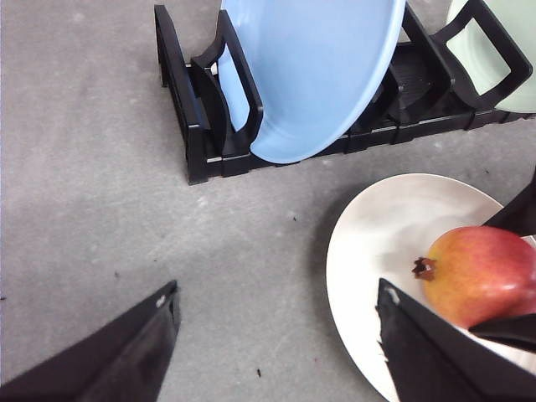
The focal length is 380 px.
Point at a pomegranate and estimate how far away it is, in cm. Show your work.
Position in the image: (481, 272)
Edges: (466, 226), (489, 321)
Apparent size = √((489 − 466)² + (321 − 226)²) = 98 px
Physical size ≈ 6.5 cm
Distance from the camera = focal length × physical size / apparent size = 380 × 6.5 / 98 = 25.2 cm
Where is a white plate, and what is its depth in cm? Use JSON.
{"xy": [385, 226], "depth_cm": 33.7}
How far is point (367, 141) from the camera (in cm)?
37.3
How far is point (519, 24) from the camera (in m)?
0.41
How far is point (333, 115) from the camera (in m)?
0.26
